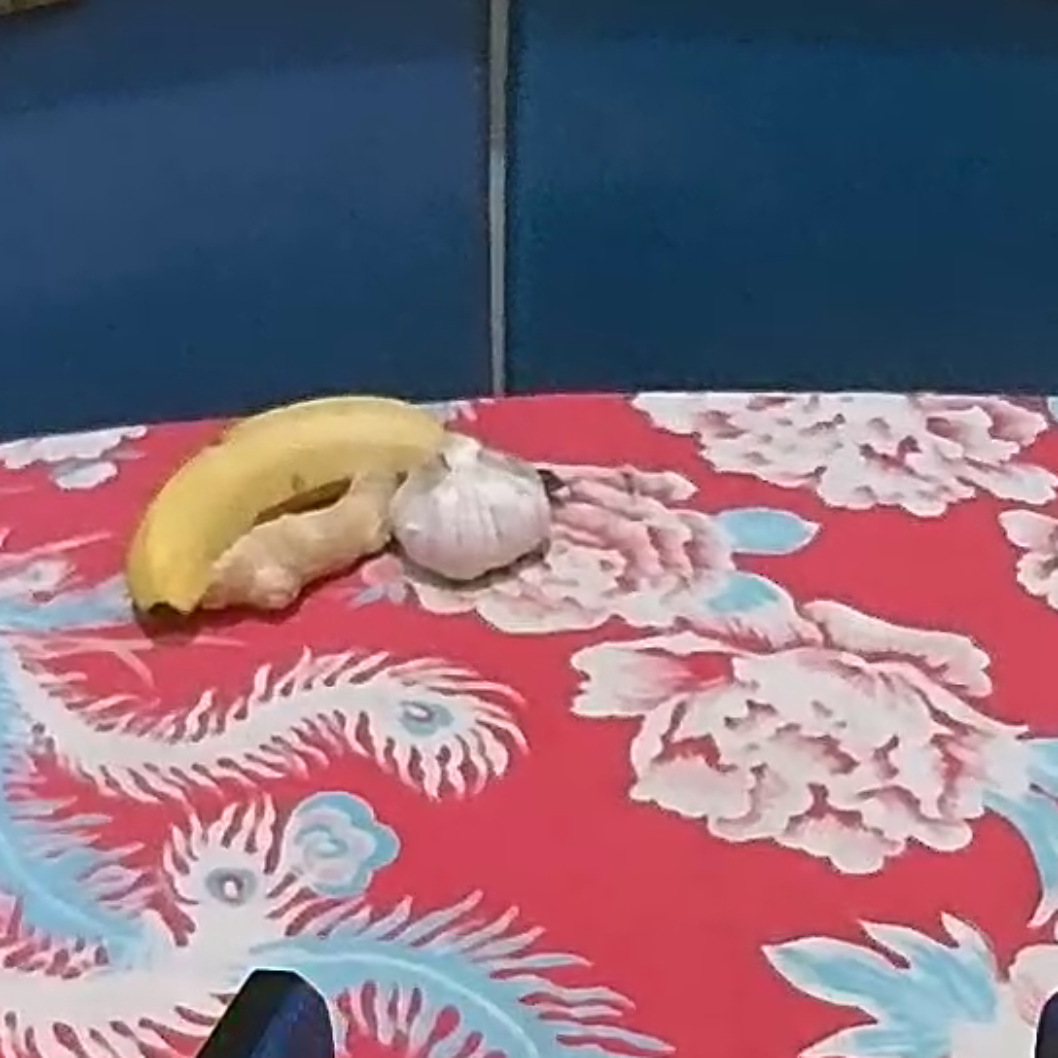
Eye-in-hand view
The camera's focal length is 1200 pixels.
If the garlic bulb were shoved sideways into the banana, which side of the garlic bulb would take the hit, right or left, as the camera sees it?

left

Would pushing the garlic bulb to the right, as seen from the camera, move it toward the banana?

no

